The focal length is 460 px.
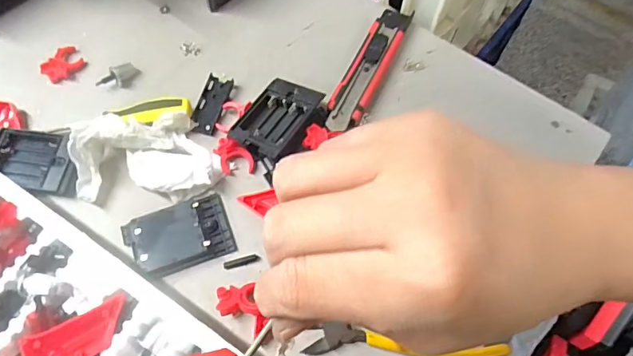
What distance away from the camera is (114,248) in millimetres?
371

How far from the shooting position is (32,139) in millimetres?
413

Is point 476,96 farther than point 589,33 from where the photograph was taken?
No

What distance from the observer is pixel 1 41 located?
0.47 metres

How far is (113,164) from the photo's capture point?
406 millimetres

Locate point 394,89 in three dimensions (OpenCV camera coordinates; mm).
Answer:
(77, -87, 453)

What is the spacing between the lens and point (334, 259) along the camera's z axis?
135 millimetres

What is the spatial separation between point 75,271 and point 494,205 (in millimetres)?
312

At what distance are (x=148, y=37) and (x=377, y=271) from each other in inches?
16.91

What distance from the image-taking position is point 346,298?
13.2cm

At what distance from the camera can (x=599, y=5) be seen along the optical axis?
1480 mm

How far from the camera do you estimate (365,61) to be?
0.45 meters

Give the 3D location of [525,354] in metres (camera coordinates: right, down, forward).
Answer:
(0.206, 0.174, 0.457)

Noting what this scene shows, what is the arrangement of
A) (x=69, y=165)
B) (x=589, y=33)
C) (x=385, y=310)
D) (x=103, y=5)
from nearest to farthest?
(x=385, y=310), (x=69, y=165), (x=103, y=5), (x=589, y=33)

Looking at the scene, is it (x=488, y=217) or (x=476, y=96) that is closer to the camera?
(x=488, y=217)

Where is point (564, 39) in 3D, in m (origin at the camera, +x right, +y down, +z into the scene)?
(0.721, -0.402, 1.336)

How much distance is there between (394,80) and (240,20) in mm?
176

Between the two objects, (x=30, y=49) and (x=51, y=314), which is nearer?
(x=51, y=314)

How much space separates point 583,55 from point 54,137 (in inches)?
53.75

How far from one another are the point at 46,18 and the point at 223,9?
0.615 ft

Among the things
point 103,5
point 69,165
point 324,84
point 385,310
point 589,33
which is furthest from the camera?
point 589,33

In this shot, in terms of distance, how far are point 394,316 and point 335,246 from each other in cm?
2.6

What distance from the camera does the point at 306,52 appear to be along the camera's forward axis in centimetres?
46.5
